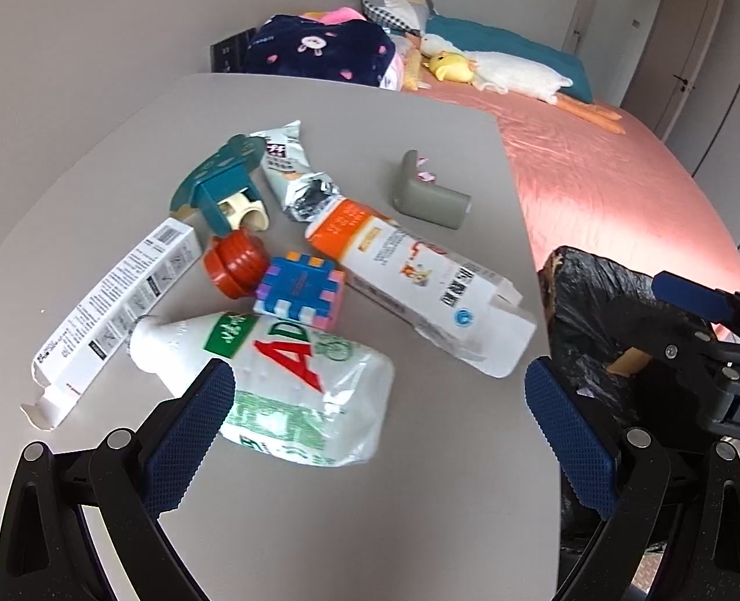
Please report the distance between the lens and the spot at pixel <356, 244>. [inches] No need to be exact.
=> 8 in
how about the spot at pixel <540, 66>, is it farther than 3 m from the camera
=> no
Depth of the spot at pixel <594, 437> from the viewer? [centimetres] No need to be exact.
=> 6 cm
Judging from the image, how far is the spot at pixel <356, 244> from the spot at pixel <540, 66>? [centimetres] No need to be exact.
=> 174 cm
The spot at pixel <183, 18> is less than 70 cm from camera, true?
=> yes
